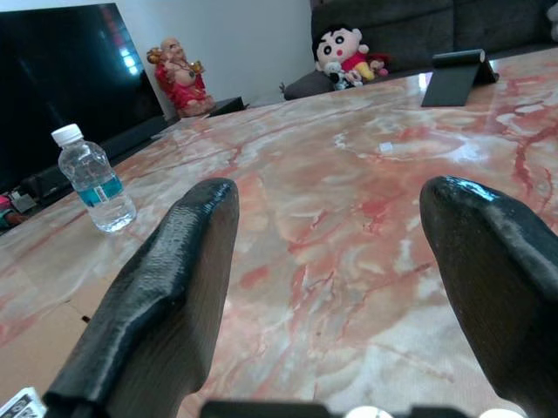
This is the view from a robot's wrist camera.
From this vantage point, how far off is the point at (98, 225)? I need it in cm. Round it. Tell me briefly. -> The z-distance from the camera to the point at (98, 225) is 46 centimeters.
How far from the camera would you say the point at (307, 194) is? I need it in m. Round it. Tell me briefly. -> The range from the camera to the point at (307, 194) is 0.39 meters.
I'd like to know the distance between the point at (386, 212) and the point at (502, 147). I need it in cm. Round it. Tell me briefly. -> Going straight from the point at (386, 212) to the point at (502, 147) covers 16 centimeters.
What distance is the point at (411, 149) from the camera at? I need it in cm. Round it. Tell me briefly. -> Looking through the camera, the point at (411, 149) is about 42 centimeters away.
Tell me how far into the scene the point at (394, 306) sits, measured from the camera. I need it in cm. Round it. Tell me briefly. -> The camera sees the point at (394, 306) at a depth of 22 centimeters.
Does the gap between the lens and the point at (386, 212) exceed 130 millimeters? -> Yes
